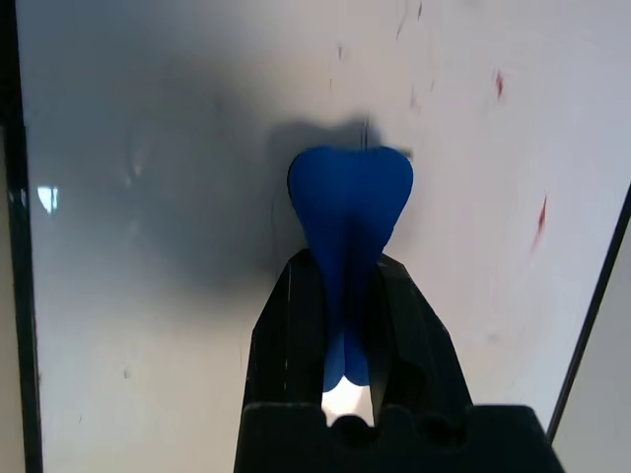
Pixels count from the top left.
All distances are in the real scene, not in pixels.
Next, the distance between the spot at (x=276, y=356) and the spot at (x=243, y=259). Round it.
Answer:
About 0.05 m
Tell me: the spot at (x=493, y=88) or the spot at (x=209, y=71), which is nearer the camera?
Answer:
The spot at (x=209, y=71)
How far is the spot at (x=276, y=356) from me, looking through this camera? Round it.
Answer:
About 0.08 m
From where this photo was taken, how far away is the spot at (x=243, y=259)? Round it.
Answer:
About 0.12 m
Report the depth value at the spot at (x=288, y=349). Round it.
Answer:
About 0.08 m
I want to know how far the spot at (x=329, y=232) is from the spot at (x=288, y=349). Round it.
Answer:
About 0.04 m
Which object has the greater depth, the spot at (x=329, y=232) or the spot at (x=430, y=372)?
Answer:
The spot at (x=329, y=232)
